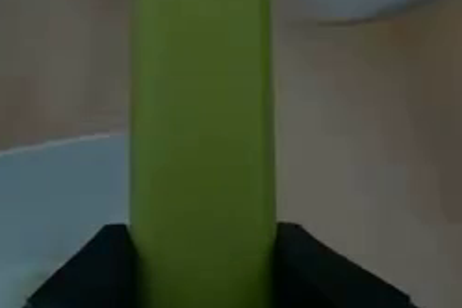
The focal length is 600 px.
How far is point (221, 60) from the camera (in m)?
0.100
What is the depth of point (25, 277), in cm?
30.2
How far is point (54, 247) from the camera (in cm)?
28.5
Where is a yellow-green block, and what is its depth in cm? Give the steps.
Position in the image: (203, 117)
Edge pixels: (130, 205), (273, 205)
Size in the image = 273 - 130 = 143 px
Actual size ≈ 2.2 cm
Distance = focal length * actual size / size in the image = 600 * 2.2 / 143 = 9.2 cm
